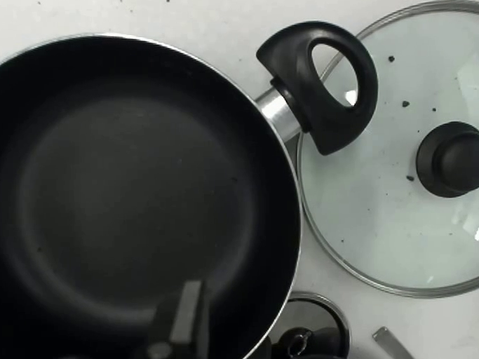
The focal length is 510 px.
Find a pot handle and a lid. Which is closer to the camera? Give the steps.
Pot handle: pixel (334, 123), depth ≈ 33.0 cm
Lid: pixel (421, 214), depth ≈ 46.4 cm
Compare the depths: 33.0 < 46.4
Answer: pot handle
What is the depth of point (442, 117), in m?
0.448
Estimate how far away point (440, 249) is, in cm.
47.3
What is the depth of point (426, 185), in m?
0.432
